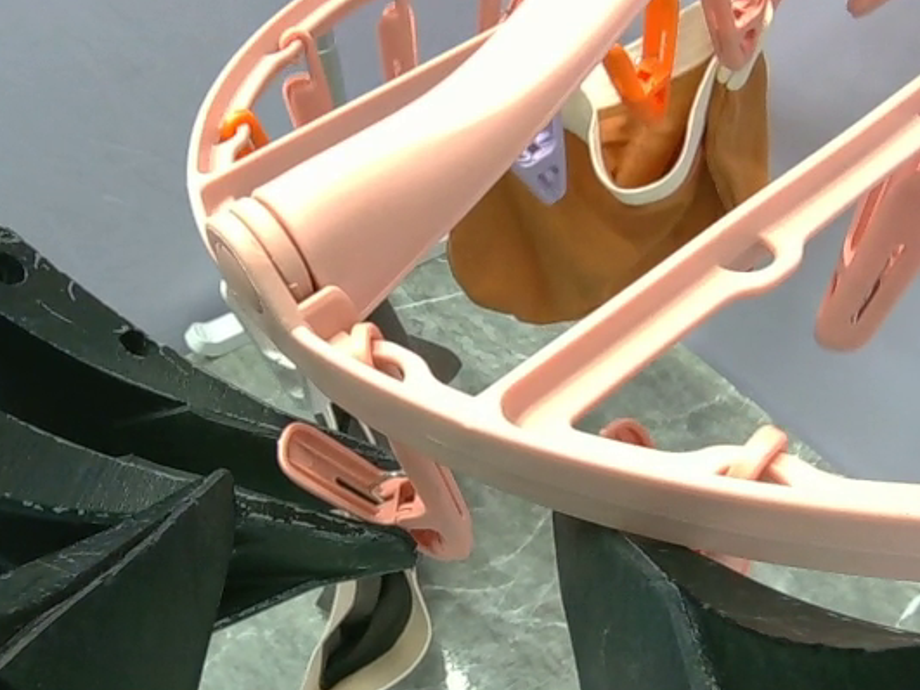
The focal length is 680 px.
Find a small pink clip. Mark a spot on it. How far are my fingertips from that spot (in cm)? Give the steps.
Where the fingertips would meet: pixel (388, 492), depth: about 14.9 cm
Small pink clip: pixel (907, 215), depth: about 16.2 cm
Forward = object depth - fingertip depth = 16.2 - 14.9 = 1.3 cm
Right of the fingertips: about 12.4 cm
Down from the fingertips: about -6.5 cm
Distance = sqrt(forward^2 + right^2 + down^2) = sqrt(1.3^2 + 12.4^2 + (-6.5)^2) = 14.1 cm
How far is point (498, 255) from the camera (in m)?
0.278
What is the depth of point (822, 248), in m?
0.457
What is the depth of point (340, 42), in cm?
56.5
